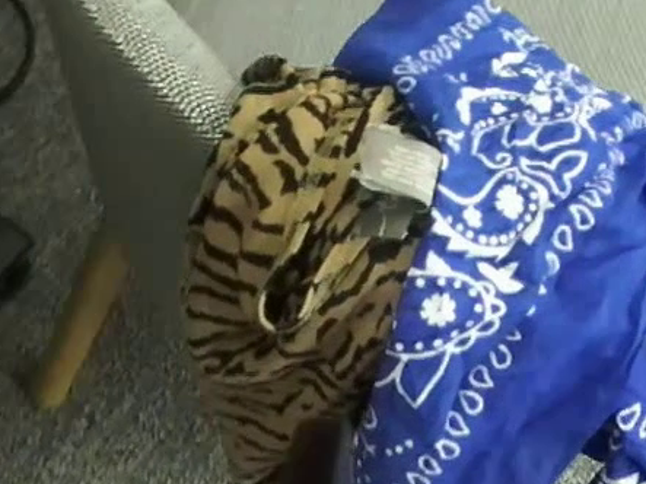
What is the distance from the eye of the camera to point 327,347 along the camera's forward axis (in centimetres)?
36.8

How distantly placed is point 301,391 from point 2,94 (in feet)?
2.981

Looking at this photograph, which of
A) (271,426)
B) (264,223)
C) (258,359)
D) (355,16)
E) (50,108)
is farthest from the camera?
(50,108)

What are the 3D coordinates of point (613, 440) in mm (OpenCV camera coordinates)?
(101, 69, 360)

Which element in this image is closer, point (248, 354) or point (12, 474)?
point (248, 354)

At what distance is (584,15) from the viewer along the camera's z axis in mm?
807

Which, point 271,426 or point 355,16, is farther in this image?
point 355,16

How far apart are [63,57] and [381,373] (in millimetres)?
201

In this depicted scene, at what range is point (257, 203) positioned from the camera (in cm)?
34.3

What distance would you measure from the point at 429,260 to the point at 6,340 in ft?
2.892

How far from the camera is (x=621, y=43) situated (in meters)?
0.806

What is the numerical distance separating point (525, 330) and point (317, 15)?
45.6 centimetres

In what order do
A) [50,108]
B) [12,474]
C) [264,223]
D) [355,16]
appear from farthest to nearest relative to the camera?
1. [50,108]
2. [12,474]
3. [355,16]
4. [264,223]

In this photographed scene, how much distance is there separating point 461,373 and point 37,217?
0.907m

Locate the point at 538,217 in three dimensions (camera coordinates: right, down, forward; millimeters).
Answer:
(70, -8, 344)

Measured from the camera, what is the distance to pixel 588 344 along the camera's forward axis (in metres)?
0.344

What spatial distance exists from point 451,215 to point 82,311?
0.622 metres

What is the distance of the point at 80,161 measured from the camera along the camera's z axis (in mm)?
1211

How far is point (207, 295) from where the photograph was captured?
1.220 feet

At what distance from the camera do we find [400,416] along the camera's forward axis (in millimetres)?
352

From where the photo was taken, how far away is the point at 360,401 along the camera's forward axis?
0.384m

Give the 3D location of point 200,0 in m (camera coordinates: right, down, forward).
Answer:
(-0.081, -0.163, 0.749)
